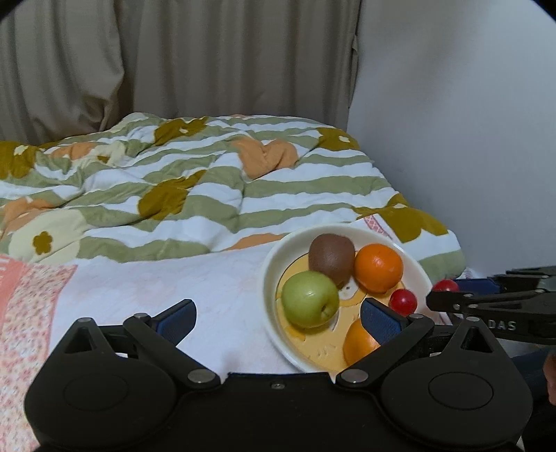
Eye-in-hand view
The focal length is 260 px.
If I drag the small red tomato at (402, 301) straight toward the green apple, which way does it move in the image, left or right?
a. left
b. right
a. left
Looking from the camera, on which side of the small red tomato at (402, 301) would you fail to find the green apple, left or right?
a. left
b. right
b. right
